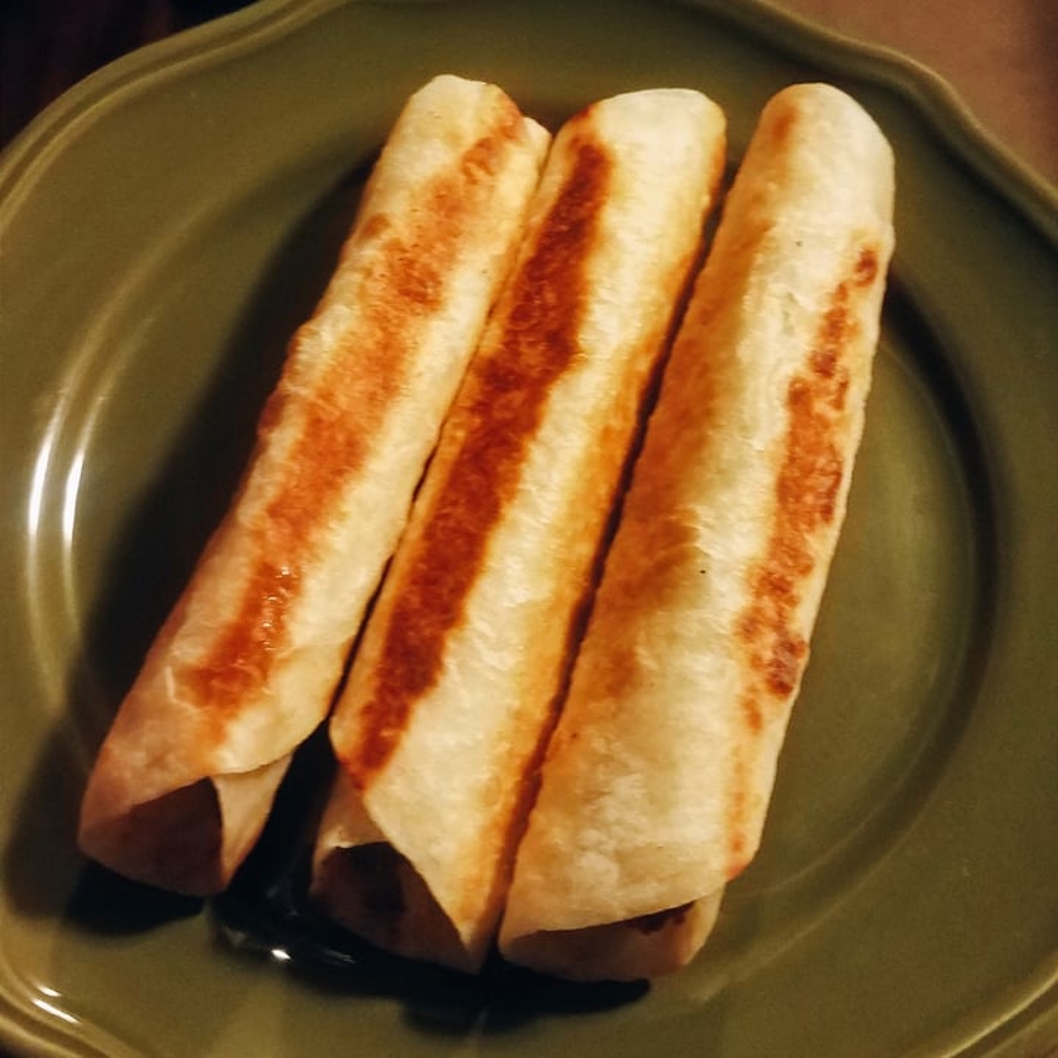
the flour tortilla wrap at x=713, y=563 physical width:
3.8 cm
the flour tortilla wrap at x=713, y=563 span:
16.5 cm
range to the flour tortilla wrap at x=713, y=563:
36.2 cm
